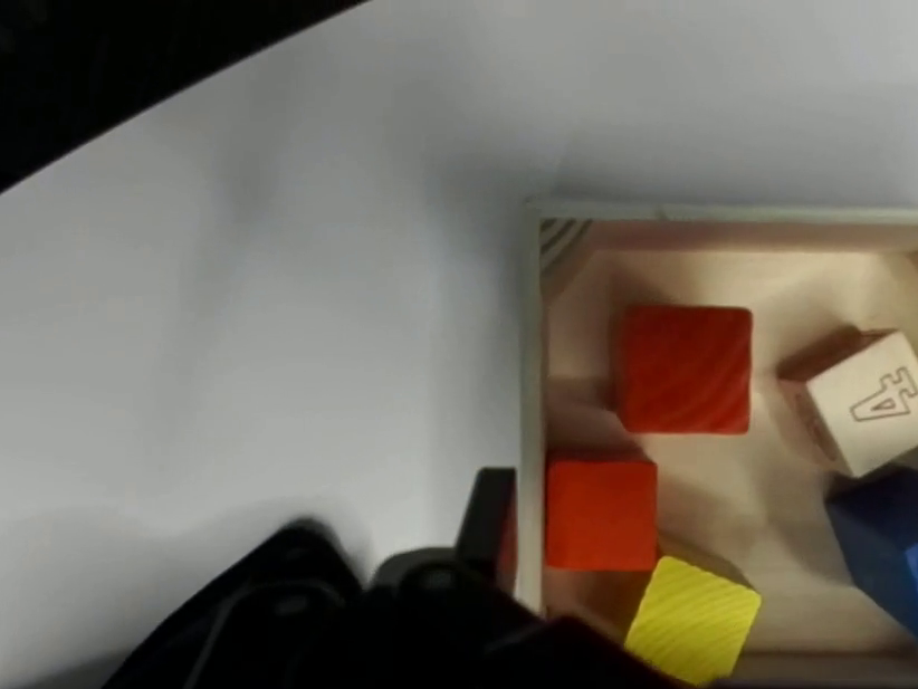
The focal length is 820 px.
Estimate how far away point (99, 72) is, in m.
1.005
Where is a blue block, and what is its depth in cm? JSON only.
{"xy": [891, 517], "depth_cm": 22.1}
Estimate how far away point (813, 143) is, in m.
0.248
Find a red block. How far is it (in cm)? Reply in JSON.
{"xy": [684, 344], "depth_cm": 20.3}
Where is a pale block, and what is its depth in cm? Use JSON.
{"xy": [857, 386], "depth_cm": 22.1}
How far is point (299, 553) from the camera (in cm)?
24.7
